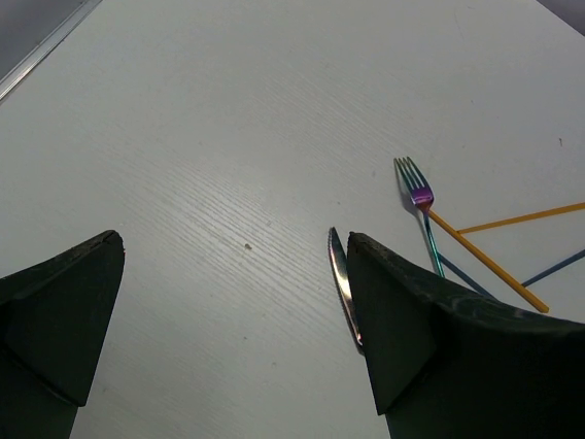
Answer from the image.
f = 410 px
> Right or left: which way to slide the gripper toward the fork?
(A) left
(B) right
B
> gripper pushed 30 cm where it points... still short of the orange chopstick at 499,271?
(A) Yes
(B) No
B
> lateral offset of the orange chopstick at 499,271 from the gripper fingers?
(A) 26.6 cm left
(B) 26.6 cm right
B
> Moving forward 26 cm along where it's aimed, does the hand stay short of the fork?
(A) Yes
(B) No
B
